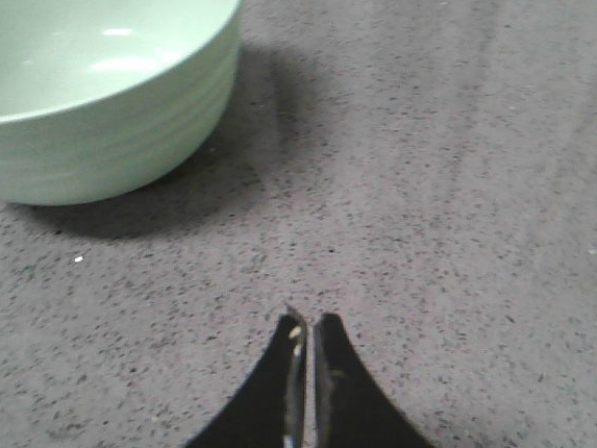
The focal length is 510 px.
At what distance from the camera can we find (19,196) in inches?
9.25

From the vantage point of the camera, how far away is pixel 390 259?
0.257 metres

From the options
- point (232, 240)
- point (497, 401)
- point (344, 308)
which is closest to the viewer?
point (497, 401)

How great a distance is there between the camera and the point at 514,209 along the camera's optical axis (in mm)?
274

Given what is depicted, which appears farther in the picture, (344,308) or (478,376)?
(344,308)

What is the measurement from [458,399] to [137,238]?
17.6 cm

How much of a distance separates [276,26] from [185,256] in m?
0.234

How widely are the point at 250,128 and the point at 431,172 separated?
118 millimetres

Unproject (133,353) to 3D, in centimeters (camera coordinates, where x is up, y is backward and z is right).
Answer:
(-5.8, -23.1, -7.3)

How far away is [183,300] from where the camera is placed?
248 mm

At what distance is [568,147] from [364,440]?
0.946ft

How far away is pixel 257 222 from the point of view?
277 millimetres

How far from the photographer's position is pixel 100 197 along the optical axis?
0.834ft

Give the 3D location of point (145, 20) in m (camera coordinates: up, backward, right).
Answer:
(0.137, -0.344, -0.103)

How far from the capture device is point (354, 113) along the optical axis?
33.5cm

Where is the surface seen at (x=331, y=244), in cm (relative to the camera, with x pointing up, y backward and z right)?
(-1.1, -26.5, 1.7)

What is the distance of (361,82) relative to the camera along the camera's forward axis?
1.171 feet

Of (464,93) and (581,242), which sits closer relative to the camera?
(581,242)

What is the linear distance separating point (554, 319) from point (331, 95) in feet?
0.653

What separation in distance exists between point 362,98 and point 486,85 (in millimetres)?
86

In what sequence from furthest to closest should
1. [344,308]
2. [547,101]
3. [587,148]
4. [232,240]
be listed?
[547,101], [587,148], [232,240], [344,308]

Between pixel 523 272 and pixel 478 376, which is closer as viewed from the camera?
pixel 478 376

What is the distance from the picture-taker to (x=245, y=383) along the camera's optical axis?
89 millimetres
